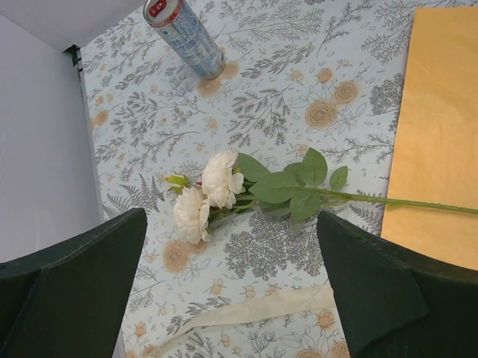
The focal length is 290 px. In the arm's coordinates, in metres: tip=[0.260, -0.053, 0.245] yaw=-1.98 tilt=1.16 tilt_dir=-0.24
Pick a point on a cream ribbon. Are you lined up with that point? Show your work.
Cream ribbon: pixel (317, 297)
Spot straight below the gripper: (300, 240)
Error right in the image ≈ 0.016 m
Error up in the image ≈ -0.066 m
Image right, in the arm's axes = (cos(yaw), sin(yaw)) = (cos(-1.98), sin(-1.98)) = (-0.398, -0.917)
Image up, in the arm's axes = (-sin(yaw), cos(yaw)) = (0.917, -0.398)
Move = error right · image right + error up · image up = 0.016 · (-0.398, -0.917) + (-0.066) · (0.917, -0.398) = (-0.067, 0.012) m
New position = tip + move = (0.260, -0.053) + (-0.067, 0.012) = (0.193, -0.041) m
Length of the move = √((-0.067)² + 0.012²) = 0.068 m
Lined up (within 0.02 m)? 0.068 ≥ 0.02, so no
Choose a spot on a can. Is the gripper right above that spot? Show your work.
Can: pixel (173, 19)
Spot straight below the gripper: (300, 240)
Error right in the image ≈ -0.114 m
Error up in the image ≈ 0.249 m
Image right, in the arm's axes = (cos(yaw), sin(yaw)) = (cos(-1.98), sin(-1.98)) = (-0.398, -0.917)
Image up, in the arm's axes = (-sin(yaw), cos(yaw)) = (0.917, -0.398)
Move = error right · image right + error up · image up = -0.114 · (-0.398, -0.917) + 0.249 · (0.917, -0.398) = (0.274, 0.005) m
New position = tip + move = (0.260, -0.053) + (0.274, 0.005) = (0.534, -0.048) m
Length of the move = √(0.274² + 0.005²) = 0.274 m
Lined up (within 0.02 m)? 0.274 ≥ 0.02, so no
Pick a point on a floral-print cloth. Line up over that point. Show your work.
Floral-print cloth: pixel (311, 78)
Spot straight below the gripper: (300, 240)
Error right in the image ≈ 0.026 m
Error up in the image ≈ 0.215 m
Image right, in the arm's axes = (cos(yaw), sin(yaw)) = (cos(-1.98), sin(-1.98)) = (-0.398, -0.917)
Image up, in the arm's axes = (-sin(yaw), cos(yaw)) = (0.917, -0.398)
Move = error right · image right + error up · image up = 0.026 · (-0.398, -0.917) + 0.215 · (0.917, -0.398) = (0.187, -0.109) m
New position = tip + move = (0.260, -0.053) + (0.187, -0.109) = (0.447, -0.162) m
Length of the move = √(0.187² + (-0.109)²) = 0.216 m
Lined up before the move (within 0.02 m)? 0.216 ≥ 0.02, so no
